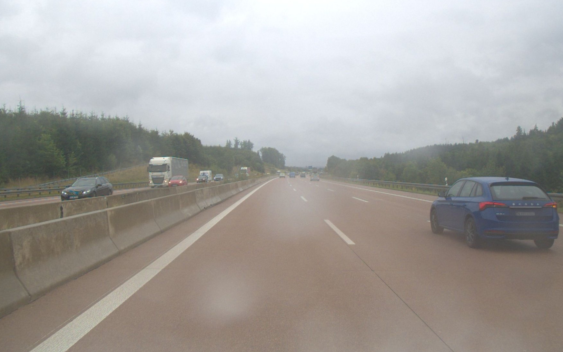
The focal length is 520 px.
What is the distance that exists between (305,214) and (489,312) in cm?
1347

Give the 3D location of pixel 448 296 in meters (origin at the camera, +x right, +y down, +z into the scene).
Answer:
(2.12, 1.46, 6.60)

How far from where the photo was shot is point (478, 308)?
598 centimetres

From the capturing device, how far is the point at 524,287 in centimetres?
712

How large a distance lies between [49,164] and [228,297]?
81.7 meters

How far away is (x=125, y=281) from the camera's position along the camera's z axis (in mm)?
7243

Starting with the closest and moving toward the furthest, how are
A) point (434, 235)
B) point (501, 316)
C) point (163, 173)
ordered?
point (501, 316) → point (434, 235) → point (163, 173)

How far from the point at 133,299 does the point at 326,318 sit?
2.35m

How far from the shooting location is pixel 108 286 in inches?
276

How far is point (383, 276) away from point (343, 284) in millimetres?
867

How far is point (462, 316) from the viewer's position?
18.3ft

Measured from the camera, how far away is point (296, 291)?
6.76 meters

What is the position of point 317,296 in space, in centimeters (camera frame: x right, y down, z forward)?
(45, 143, 648)

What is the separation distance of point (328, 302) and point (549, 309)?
252cm

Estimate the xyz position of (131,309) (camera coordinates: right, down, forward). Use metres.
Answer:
(-1.66, 1.41, 5.80)

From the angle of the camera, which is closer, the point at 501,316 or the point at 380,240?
the point at 501,316

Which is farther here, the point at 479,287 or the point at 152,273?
the point at 152,273

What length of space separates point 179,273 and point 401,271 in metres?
3.47

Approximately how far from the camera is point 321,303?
242 inches

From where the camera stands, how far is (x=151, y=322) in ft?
17.3

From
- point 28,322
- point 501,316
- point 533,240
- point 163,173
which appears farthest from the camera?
point 163,173

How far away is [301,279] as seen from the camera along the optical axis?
7.58m

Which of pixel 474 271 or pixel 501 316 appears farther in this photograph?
pixel 474 271
